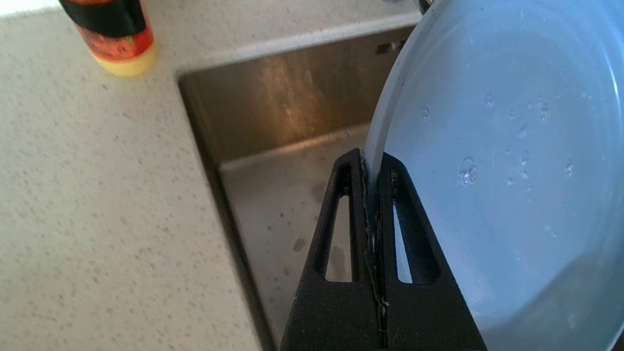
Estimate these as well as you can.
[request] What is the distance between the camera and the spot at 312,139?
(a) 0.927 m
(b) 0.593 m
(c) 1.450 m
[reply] (b) 0.593 m
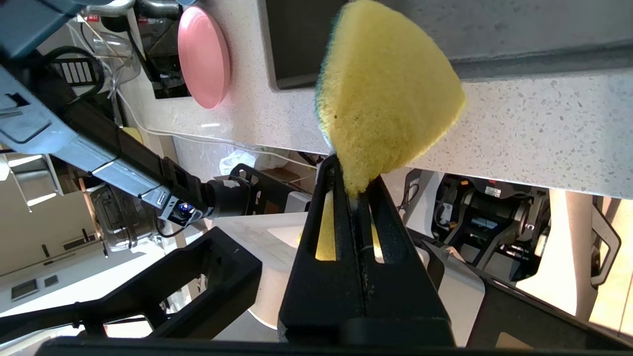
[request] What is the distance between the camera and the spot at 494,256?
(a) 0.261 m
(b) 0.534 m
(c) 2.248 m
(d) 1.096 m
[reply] (d) 1.096 m
